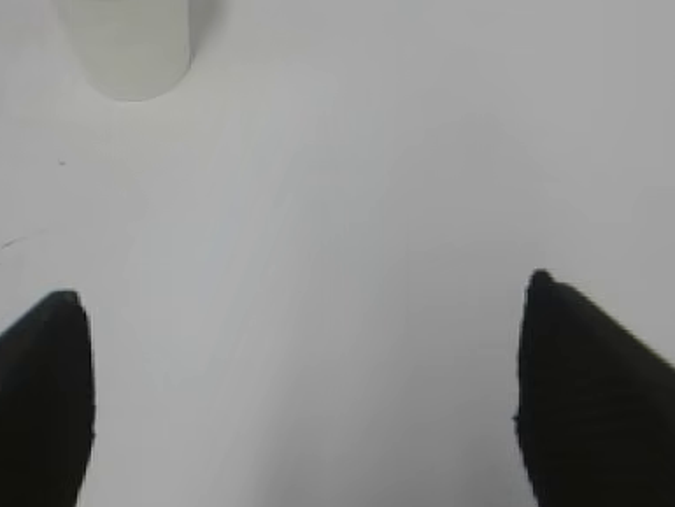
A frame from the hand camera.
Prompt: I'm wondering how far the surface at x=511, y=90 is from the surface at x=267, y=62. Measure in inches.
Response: About 4.8 inches.

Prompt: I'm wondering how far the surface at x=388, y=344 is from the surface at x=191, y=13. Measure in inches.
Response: About 8.2 inches.

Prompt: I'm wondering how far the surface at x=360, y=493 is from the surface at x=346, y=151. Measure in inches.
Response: About 6.0 inches.

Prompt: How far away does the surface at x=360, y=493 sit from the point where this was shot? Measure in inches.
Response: About 13.0 inches.

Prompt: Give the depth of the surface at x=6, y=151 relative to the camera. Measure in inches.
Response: About 15.7 inches.

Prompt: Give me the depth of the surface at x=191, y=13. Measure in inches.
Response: About 17.4 inches.

